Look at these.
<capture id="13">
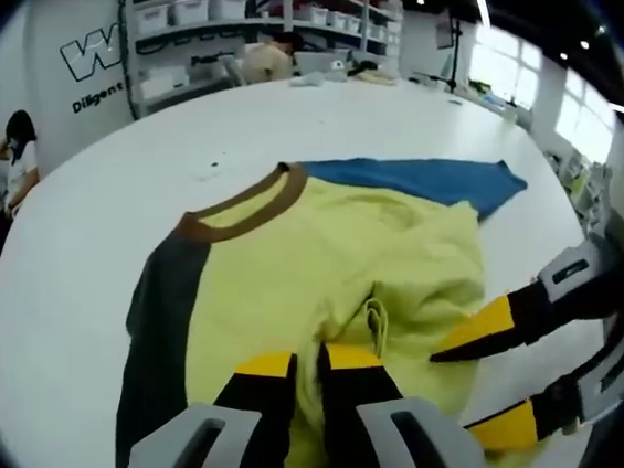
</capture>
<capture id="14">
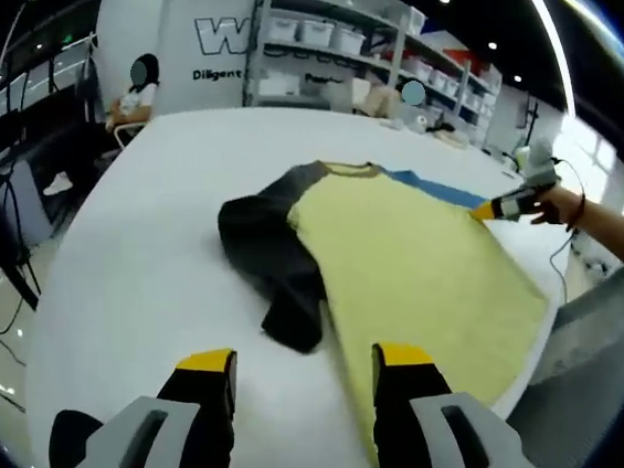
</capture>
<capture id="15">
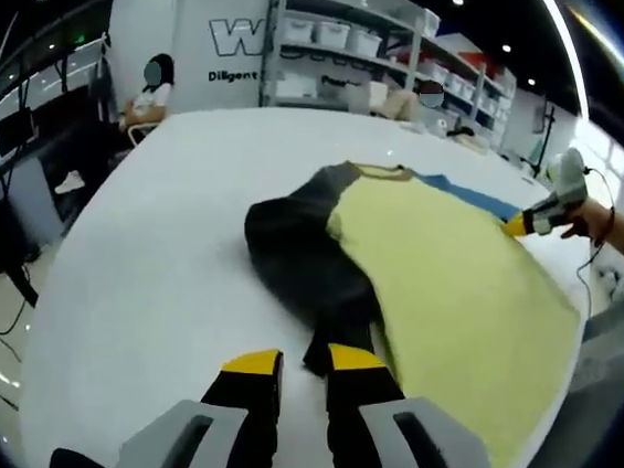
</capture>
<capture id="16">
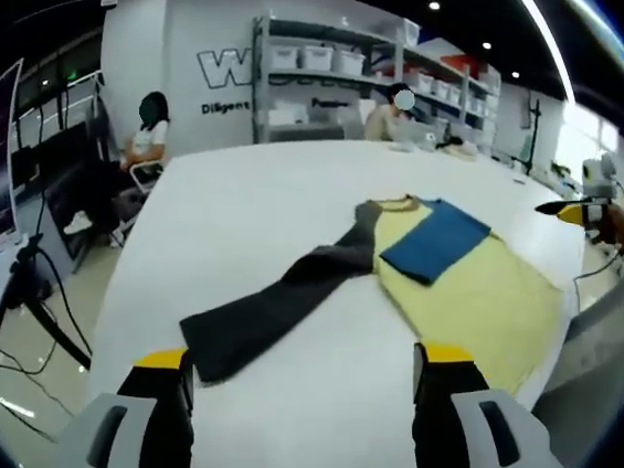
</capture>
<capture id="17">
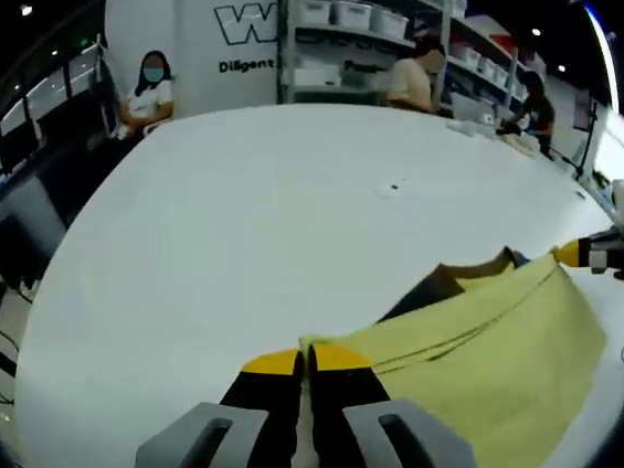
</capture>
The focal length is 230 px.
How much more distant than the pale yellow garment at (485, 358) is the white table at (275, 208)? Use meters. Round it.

0.14 metres

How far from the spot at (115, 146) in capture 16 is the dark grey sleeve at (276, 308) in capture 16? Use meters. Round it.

2.39 metres

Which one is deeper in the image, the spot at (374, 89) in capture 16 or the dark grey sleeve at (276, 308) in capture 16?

the spot at (374, 89) in capture 16

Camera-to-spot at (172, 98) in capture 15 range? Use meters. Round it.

1.81 metres

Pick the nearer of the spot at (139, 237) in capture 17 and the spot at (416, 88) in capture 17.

the spot at (139, 237) in capture 17

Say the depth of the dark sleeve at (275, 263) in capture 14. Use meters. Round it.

0.18 metres

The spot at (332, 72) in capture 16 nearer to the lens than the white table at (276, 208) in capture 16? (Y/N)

N

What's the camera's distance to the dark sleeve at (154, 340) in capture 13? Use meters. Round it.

0.10 metres

